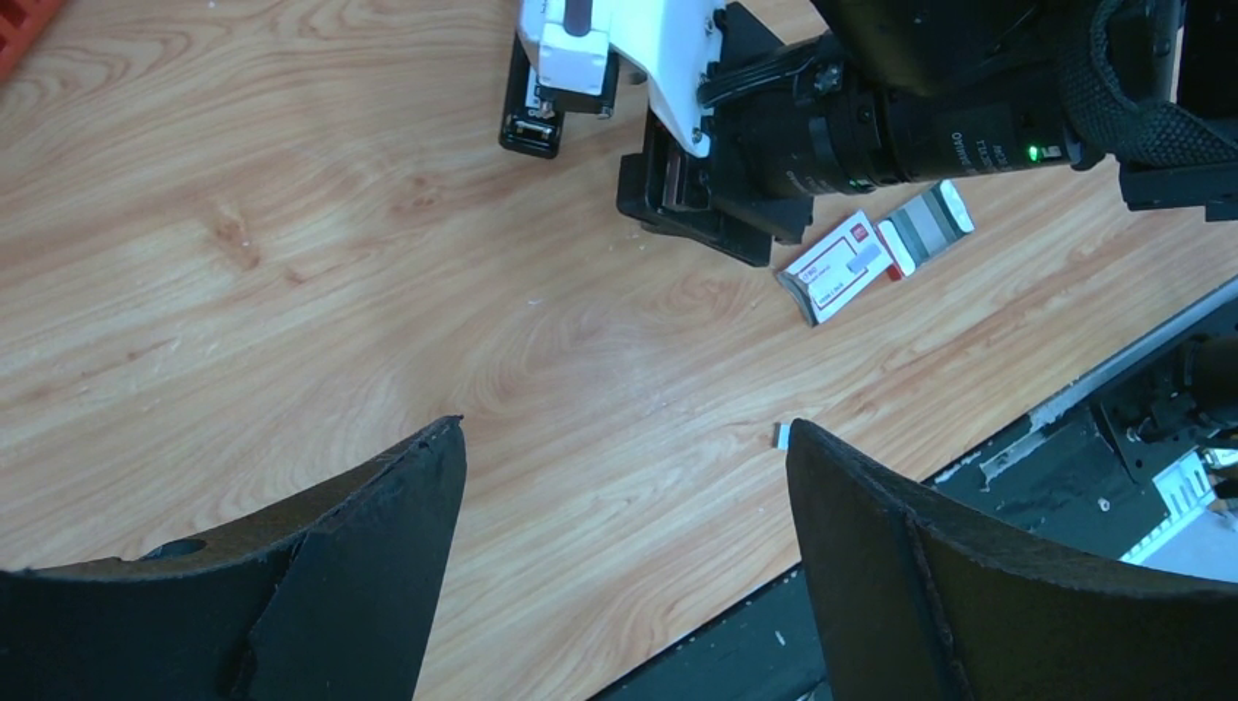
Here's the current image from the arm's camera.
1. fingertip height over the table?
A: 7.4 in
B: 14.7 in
A: 7.4 in
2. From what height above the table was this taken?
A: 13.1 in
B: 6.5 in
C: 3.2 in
A: 13.1 in
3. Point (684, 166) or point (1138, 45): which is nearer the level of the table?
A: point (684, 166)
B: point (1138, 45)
A: point (684, 166)
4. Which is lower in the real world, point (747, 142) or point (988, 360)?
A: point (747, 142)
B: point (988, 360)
B: point (988, 360)
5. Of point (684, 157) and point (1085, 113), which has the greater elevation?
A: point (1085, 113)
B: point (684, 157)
A: point (1085, 113)
